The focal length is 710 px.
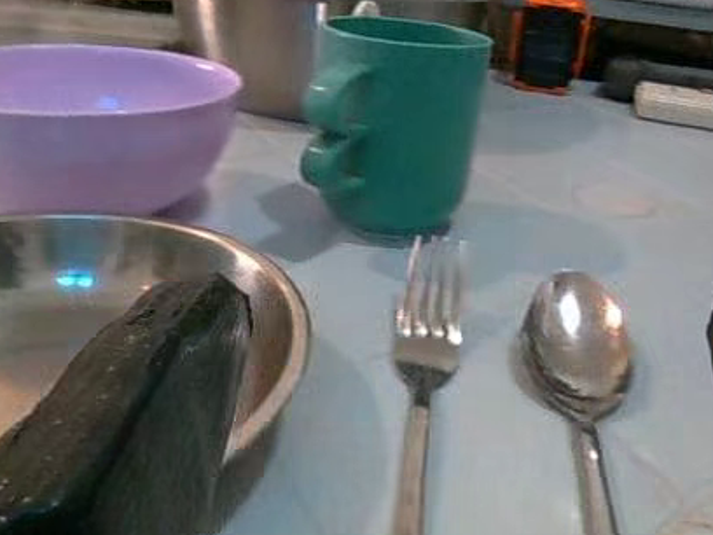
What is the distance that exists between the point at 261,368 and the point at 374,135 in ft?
0.427

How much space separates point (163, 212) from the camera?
34.9 cm

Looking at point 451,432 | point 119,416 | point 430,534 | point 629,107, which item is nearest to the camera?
point 119,416

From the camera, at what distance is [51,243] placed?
10.37 inches

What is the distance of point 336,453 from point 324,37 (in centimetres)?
18.8

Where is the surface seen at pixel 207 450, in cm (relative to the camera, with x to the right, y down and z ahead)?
(-1.7, 2.1, 8.5)

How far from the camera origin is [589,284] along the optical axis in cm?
26.9

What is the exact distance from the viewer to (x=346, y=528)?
0.188m

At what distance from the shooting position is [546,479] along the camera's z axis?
0.209 m

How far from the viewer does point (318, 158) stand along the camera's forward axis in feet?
0.998

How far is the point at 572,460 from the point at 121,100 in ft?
0.979

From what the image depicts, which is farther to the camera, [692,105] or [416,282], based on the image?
[692,105]

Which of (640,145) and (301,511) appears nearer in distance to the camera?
(301,511)

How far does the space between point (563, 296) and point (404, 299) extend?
0.194 ft

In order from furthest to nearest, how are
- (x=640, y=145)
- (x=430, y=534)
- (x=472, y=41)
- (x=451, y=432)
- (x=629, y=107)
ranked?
(x=629, y=107) → (x=640, y=145) → (x=472, y=41) → (x=451, y=432) → (x=430, y=534)

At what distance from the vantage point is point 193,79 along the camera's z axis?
387mm

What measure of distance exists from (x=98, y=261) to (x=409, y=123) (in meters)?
0.137

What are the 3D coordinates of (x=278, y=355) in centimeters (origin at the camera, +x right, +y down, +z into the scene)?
(-2.2, 2.6, 21.0)

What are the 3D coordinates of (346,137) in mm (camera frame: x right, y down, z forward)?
(-4, -54, 300)

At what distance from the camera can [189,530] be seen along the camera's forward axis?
80 mm

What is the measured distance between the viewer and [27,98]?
0.368m

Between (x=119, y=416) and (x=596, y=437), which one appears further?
(x=596, y=437)

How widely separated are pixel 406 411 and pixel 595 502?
0.211ft
